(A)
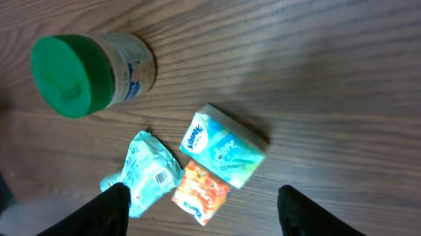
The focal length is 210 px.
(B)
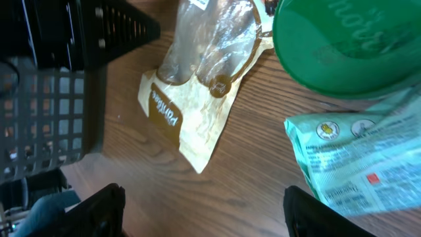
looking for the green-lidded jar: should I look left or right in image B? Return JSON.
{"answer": "right"}

